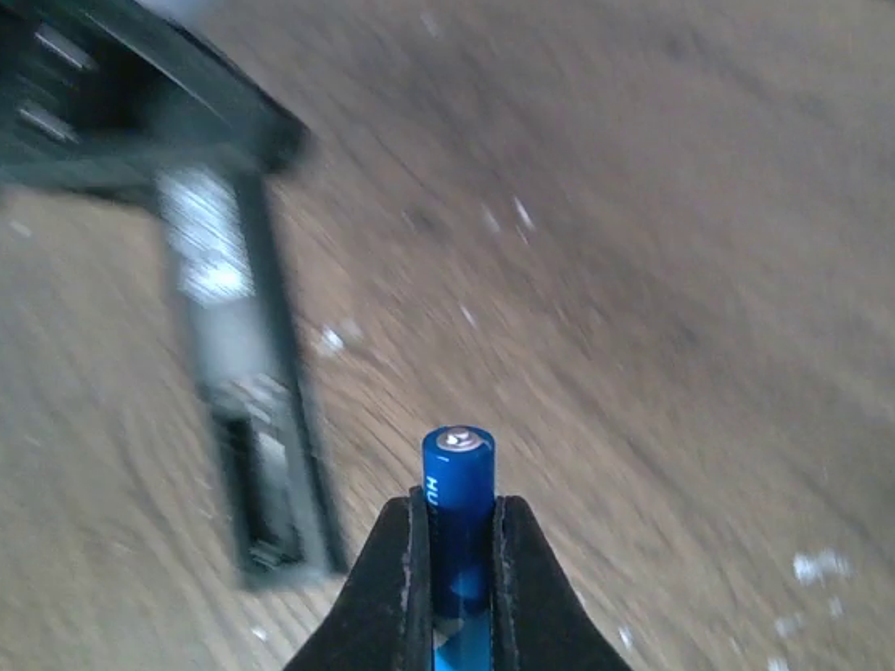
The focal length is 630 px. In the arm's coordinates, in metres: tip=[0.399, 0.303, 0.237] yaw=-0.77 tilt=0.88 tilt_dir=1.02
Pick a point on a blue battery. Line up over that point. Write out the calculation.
Blue battery: pixel (457, 454)
Spot straight below the gripper: (485, 535)
Gap right in the picture ≈ 0.000 m
Gap up in the picture ≈ 0.010 m
Picture right, in the arm's axes = (cos(yaw), sin(yaw)) = (cos(-0.77), sin(-0.77)) = (0.718, -0.696)
Picture up, in the arm's axes = (-sin(yaw), cos(yaw)) = (0.696, 0.718)
Move = gap right × picture right + gap up × picture up = 0.000 × (0.718, -0.696) + 0.010 × (0.696, 0.718) = (0.007, 0.007) m
Goal = tip + move = (0.399, 0.303) + (0.007, 0.007) = (0.406, 0.310) m
Distance to move = √(0.007² + 0.007²) = 0.010 m
Already lined up (within 0.02 m)? 0.010 < 0.02, so yes
